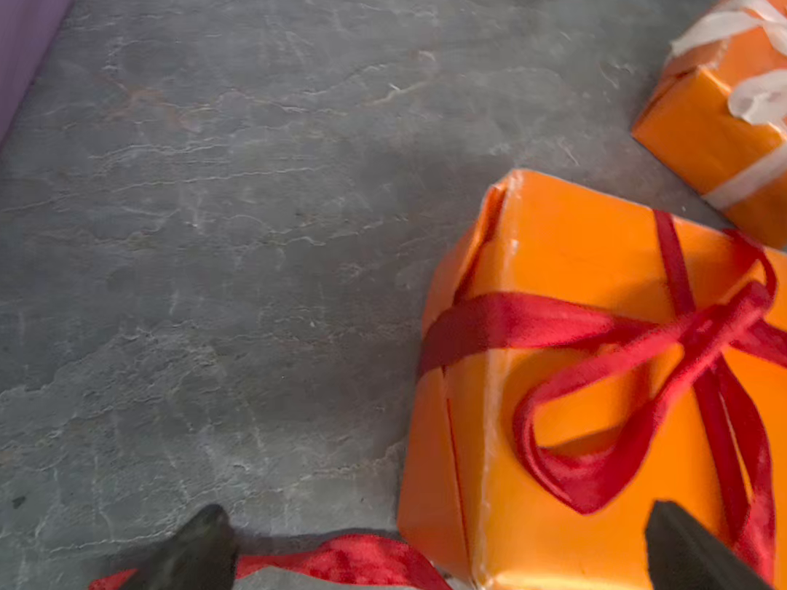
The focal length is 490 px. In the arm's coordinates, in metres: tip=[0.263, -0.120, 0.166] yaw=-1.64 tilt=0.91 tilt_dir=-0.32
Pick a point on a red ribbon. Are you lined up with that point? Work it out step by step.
Red ribbon: at (347, 560)
Going straight down, the gripper lands at: (337, 491)
Gap right in the picture ≈ 0.007 m
Gap up in the picture ≈ -0.027 m
Picture right, in the arm's axes = (cos(yaw), sin(yaw)) = (cos(-1.64), sin(-1.64)) = (-0.069, -0.998)
Picture up, in the arm's axes = (-sin(yaw), cos(yaw)) = (0.998, -0.069)
Move = gap right * picture right + gap up * picture up = 0.007 * (-0.069, -0.998) + (-0.027) * (0.998, -0.069) = (-0.027, -0.005) m
Goal = tip + move = (0.263, -0.120) + (-0.027, -0.005) = (0.236, -0.125) m
Distance to move = sqrt((-0.027)^2 + (-0.005)^2) = 0.027 m
Lined up (within 0.02 m)? 0.027 >= 0.02, so no
